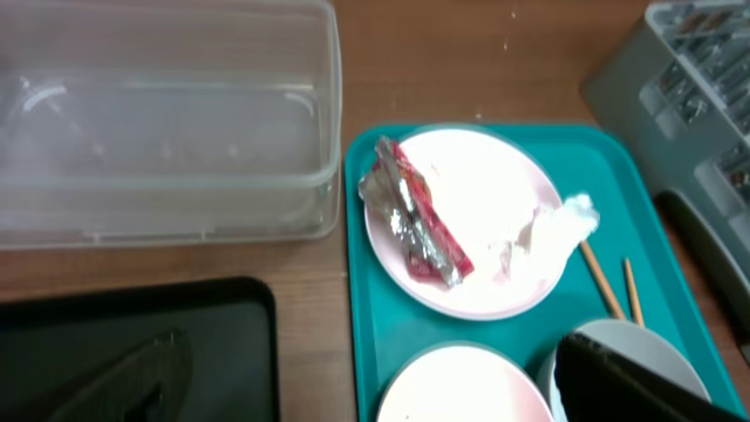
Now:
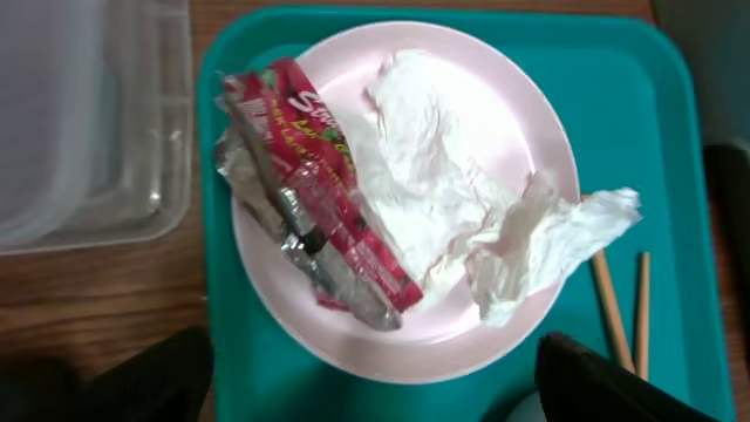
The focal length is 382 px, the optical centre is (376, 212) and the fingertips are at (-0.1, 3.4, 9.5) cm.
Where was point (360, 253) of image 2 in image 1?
[438, 232]
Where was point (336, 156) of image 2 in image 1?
[421, 184]
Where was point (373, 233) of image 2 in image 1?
[442, 225]
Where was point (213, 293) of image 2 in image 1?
[352, 267]
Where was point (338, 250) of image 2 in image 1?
[427, 226]
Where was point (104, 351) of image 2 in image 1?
[288, 301]
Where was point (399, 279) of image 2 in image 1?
[459, 253]
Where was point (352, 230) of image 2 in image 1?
[432, 219]
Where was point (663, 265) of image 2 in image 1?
[642, 267]
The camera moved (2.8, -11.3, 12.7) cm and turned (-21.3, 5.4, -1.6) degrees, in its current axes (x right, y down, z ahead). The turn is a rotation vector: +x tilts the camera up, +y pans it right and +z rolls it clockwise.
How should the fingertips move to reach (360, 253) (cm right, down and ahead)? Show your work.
In image 1: (438, 232)
Lens distortion: small
With the camera's turn undone = (438, 232) rotated by (21.3, -5.4, 1.6) degrees = (405, 87)
Parallax in y = 87 - 253 = -166 px
Pixels from centre = 87 - 212 = -125 px
Depth = (focal length · move down - pixels from centre · move ahead) / parallax = (382 · (-11.3) - (-125) · 12.7) / (-166) = (-4316.6 - (-1587.5)) / (-166) = -2729.1 / (-166) = 16.4 cm
Right of the camera = (x - centre x) · depth / focal length = (360 - 376) · 16.4 / 382 = -0.7 cm
Down from the camera = (y - centre y) · depth / focal length = (253 - 212) · 16.4 / 382 = 1.8 cm
Offset = (right, down, depth) - fingertips = (-0.7, 1.8, 16.4) - (-0.1, 3.4, 9.5) = (-0.6, -1.6, 6.9) cm
Would the fingertips close on that exact spot? no
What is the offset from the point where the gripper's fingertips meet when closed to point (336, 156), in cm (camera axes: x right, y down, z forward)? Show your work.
In image 1: (421, 184)
Lens distortion: small
With the camera's turn undone = (421, 184) rotated by (21.3, -5.4, 1.6) degrees = (390, 32)
Parallax in y = 32 - 156 = -124 px
Pixels from centre = 32 - 212 = -180 px
Depth = (focal length · move down - pixels from centre · move ahead) / parallax = (382 · (-11.3) - (-180) · 12.7) / (-124) = (-4316.6 - (-2286)) / (-124) = -2030.6 / (-124) = 16.4 cm
Right of the camera = (x - centre x) · depth / focal length = (336 - 376) · 16.4 / 382 = -1.7 cm
Down from the camera = (y - centre y) · depth / focal length = (156 - 212) · 16.4 / 382 = -2.4 cm
Offset = (right, down, depth) - fingertips = (-1.7, -2.4, 16.4) - (-0.1, 3.4, 9.5) = (-1.6, -5.8, 6.9) cm
Would the fingertips close on that exact spot? no
